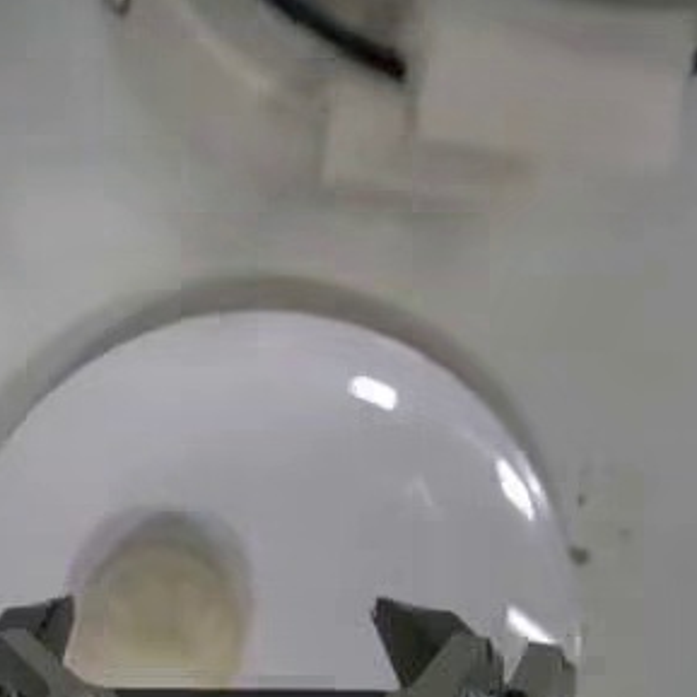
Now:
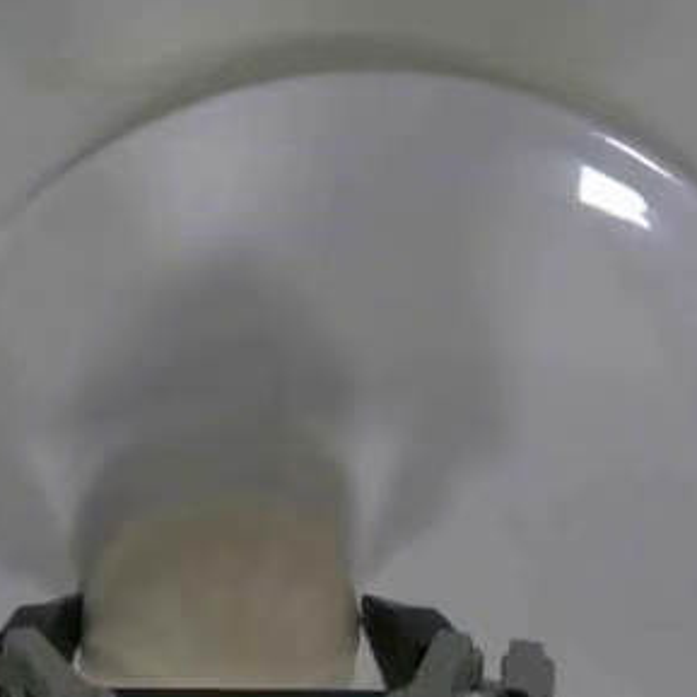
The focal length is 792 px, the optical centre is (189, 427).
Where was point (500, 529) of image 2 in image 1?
[341, 587]
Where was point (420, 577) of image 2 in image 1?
[289, 613]
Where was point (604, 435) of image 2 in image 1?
[411, 534]
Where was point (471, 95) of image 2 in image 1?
[336, 328]
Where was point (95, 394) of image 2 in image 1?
[98, 482]
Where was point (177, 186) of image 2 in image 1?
[159, 366]
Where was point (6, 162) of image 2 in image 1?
[56, 334]
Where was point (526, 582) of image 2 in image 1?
[356, 622]
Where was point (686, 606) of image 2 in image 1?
hidden
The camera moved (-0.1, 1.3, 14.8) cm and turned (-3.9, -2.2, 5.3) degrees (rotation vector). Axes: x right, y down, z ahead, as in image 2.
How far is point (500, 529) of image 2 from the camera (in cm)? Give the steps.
In image 1: (341, 587)
Lens distortion: small
Without the rotation = (341, 587) rotated by (3.9, 2.2, -5.3) degrees = (383, 517)
Disparity in x = 383 - 500 = -117 px
Pixels from centre = 383 - 189 = 194 px
Depth = (focal length * move right - pixels from centre * move ahead) / disparity = (792 * (-0.1) - 194 * 14.8) / (-117) = (-79.2 - 2871.2) / (-117) = -2950.4 / (-117) = 25.2 cm
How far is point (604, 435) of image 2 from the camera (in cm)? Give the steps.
In image 1: (411, 534)
Lens distortion: small
Without the rotation = (411, 534) rotated by (3.9, 2.2, -5.3) degrees = (449, 458)
Disparity in x = 449 - 604 = -155 px
Pixels from centre = 449 - 189 = 260 px
Depth = (focal length * move right - pixels from centre * move ahead) / disparity = (792 * (-0.1) - 260 * 14.8) / (-155) = (-79.2 - 3848) / (-155) = -3927.2 / (-155) = 25.3 cm
